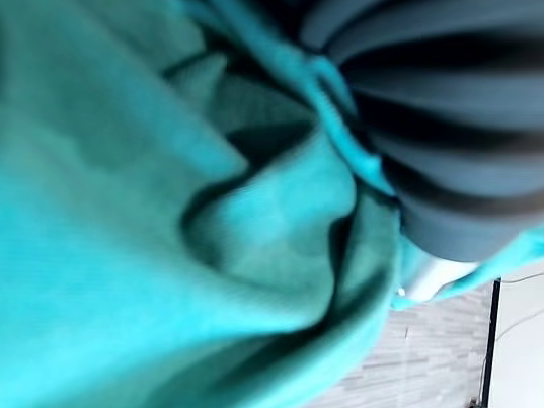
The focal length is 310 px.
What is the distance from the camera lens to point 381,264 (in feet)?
0.282

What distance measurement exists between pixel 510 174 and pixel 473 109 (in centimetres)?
1.9

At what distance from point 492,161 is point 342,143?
36 millimetres

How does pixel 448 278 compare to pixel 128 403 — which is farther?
pixel 448 278

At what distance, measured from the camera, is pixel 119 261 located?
0.220 feet

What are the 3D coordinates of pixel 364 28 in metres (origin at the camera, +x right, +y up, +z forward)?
(0.020, 0.038, 0.067)

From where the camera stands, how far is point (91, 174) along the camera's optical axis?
0.069m

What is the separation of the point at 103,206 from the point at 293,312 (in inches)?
2.01

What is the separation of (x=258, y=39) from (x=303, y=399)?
0.327ft

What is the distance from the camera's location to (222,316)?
0.076 meters

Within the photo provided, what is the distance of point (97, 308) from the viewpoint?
0.068 meters

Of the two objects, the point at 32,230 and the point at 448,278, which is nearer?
the point at 32,230

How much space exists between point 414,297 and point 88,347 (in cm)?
10.8

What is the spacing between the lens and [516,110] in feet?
0.205

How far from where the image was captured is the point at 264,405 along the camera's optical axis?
0.083 metres

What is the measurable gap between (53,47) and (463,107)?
8.6cm

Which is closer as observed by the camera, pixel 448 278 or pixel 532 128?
pixel 532 128

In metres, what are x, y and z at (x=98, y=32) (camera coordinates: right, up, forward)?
(-0.035, 0.035, 0.068)

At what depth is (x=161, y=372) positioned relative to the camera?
0.259ft

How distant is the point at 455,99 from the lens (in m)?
0.064

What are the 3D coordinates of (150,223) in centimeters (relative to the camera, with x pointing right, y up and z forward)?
(-2.8, -0.4, 7.3)
